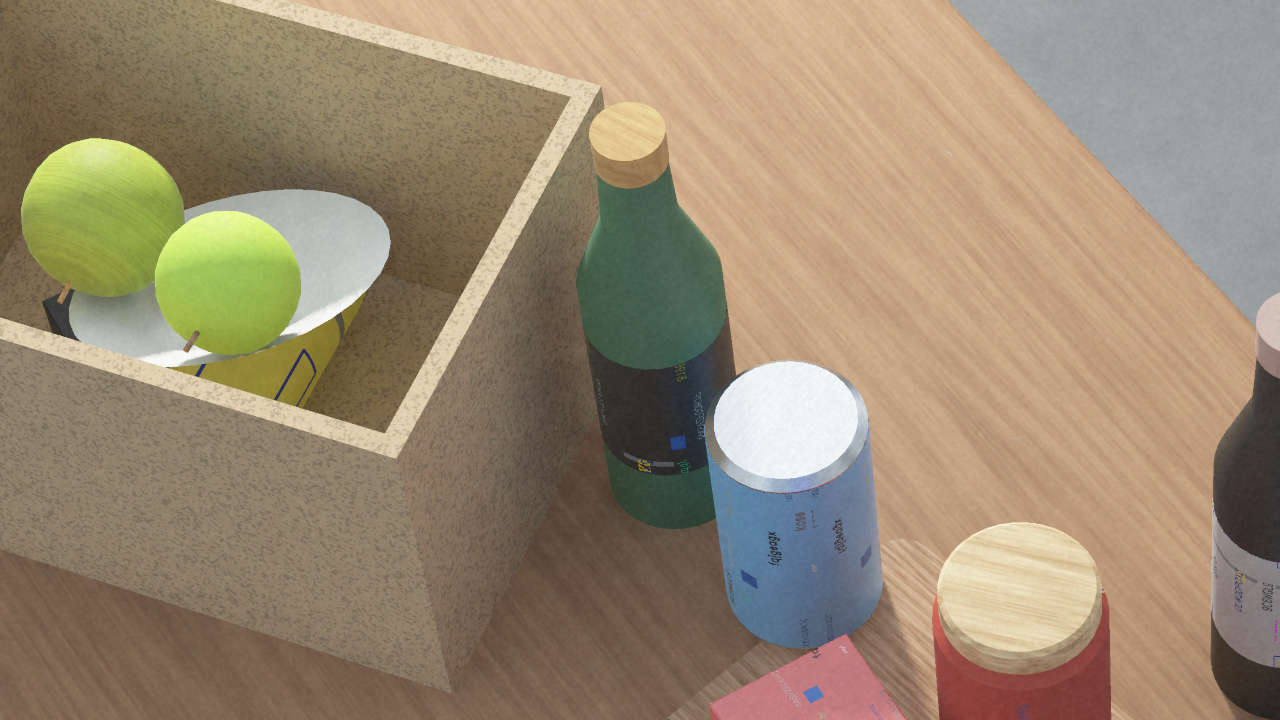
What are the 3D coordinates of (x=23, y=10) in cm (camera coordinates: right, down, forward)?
(-27.0, -15.3, 195.9)

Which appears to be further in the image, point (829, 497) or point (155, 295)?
point (155, 295)

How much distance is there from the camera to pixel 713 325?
5.974 ft

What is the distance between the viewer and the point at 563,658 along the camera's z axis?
1.880 meters

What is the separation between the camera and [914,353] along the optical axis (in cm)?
195.8

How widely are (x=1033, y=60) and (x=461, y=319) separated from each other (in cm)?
140.2

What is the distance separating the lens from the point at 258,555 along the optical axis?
6.064ft

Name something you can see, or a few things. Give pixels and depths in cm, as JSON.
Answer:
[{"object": "bottle", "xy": [651, 324], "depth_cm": 180.1}, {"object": "jar", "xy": [1021, 628], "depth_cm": 170.6}]

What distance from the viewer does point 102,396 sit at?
1796 millimetres

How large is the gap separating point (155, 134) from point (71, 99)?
0.042m

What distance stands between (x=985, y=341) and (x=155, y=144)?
381mm

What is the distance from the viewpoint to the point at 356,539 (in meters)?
1.803

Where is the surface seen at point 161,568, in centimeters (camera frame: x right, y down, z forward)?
(-20.3, 8.8, 189.3)

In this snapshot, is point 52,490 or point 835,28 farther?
point 835,28

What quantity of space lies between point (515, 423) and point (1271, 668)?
326 millimetres

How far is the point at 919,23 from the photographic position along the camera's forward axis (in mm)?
2071

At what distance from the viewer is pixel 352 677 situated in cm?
188.4

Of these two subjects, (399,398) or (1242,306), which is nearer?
(399,398)
